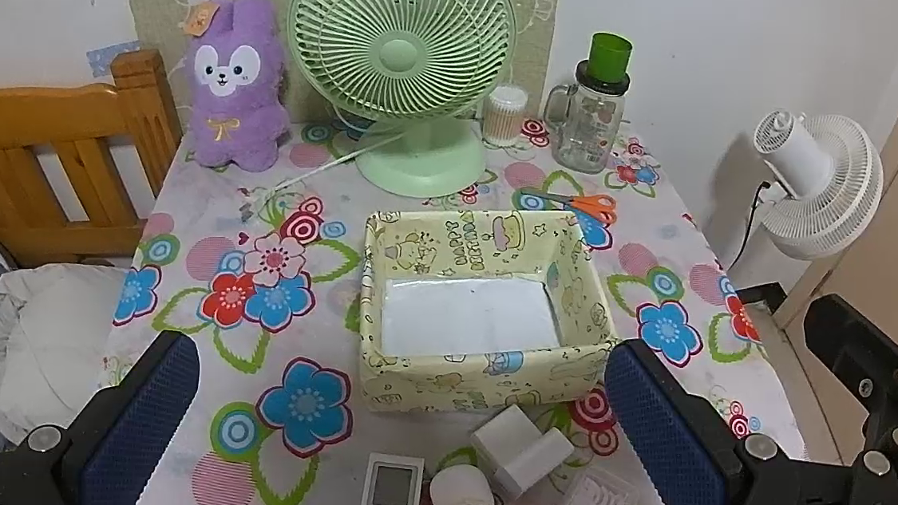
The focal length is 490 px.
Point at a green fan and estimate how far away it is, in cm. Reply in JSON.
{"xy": [399, 24], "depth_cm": 41.1}
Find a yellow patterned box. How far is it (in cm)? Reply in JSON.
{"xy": [474, 243], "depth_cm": 46.2}
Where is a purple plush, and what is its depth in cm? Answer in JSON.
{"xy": [239, 121], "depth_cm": 59.3}
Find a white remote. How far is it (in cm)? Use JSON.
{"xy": [390, 495], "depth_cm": 32.6}
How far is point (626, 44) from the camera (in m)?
0.54
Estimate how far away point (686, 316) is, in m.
0.47
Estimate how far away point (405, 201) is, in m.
0.60
